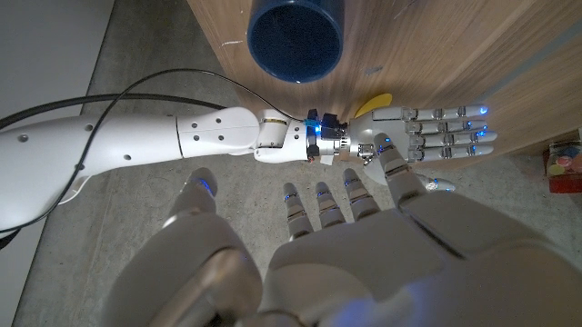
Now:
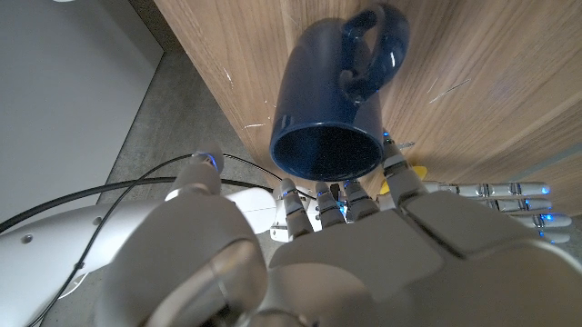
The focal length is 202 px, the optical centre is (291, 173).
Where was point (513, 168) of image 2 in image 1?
[465, 97]
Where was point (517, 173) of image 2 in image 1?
[468, 102]
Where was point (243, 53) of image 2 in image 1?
out of view
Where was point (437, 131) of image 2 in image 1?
[402, 52]
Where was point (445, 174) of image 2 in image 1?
[409, 105]
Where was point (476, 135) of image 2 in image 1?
[435, 58]
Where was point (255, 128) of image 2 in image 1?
[232, 46]
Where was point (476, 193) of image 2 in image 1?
[432, 117]
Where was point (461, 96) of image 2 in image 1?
[421, 11]
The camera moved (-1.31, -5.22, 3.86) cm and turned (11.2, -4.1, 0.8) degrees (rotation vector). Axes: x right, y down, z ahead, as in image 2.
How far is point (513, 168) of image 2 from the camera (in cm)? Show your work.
In image 1: (465, 97)
Lens distortion: small, but non-square pixels can throw off triangulation
Estimated depth: about 31.8 cm
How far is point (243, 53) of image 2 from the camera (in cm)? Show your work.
In image 1: out of view, so can't triangulate
Estimated depth: about 20.0 cm
